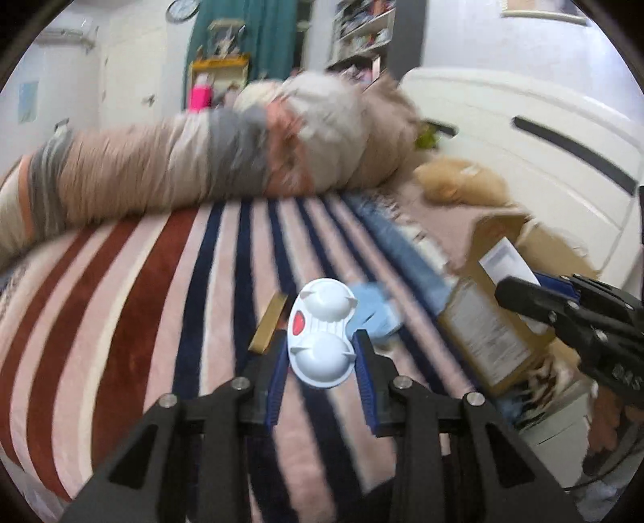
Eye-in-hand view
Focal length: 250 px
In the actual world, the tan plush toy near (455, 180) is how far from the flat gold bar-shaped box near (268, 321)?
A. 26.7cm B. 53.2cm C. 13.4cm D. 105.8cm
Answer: B
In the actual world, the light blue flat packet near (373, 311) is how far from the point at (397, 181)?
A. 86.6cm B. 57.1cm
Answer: B
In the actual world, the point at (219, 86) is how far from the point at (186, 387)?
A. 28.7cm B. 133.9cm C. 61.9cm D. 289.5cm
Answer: D
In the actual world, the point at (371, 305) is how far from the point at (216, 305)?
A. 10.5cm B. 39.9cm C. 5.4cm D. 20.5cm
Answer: D
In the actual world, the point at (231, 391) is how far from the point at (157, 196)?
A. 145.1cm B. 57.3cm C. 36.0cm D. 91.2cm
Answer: B
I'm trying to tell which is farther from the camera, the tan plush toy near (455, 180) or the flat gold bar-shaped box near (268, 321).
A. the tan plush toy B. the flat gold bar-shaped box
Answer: A
